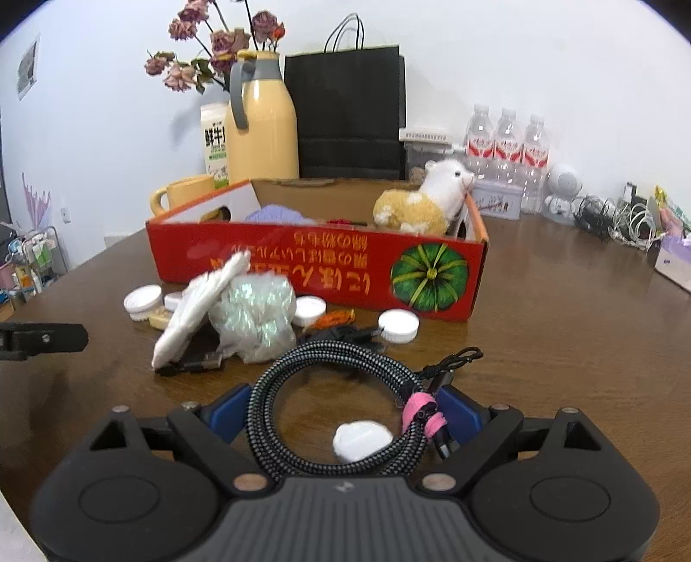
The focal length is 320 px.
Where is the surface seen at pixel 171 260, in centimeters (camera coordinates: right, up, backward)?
(-18.3, 5.4, -29.9)

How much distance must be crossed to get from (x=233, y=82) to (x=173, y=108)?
1.772 feet

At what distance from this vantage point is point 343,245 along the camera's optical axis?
24.0cm

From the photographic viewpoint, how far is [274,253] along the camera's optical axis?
0.857 feet

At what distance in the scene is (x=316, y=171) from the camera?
63.3 centimetres

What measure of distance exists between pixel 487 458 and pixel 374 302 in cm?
20.3

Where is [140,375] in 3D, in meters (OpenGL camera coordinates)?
(-0.151, -0.047, -0.198)

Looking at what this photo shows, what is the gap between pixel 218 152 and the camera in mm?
603

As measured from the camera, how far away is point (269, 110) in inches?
18.48

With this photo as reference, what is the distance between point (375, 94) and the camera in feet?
1.687

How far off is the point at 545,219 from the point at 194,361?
69.7 centimetres

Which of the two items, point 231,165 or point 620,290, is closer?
point 620,290

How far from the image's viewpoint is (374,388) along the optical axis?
194 mm

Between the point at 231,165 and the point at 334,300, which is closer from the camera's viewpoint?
the point at 334,300

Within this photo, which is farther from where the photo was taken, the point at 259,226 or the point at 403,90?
the point at 403,90

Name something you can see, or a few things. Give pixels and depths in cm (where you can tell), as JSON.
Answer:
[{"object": "clear plastic bag", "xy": [255, 316]}, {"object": "red cardboard box", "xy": [328, 268], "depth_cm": 25.6}, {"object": "plush alpaca", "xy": [423, 203], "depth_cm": 34.7}, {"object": "purple cloth", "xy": [277, 214], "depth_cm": 38.6}, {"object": "coiled braided cable", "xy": [337, 381]}]

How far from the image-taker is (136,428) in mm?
70

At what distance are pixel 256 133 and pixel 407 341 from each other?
1.511ft
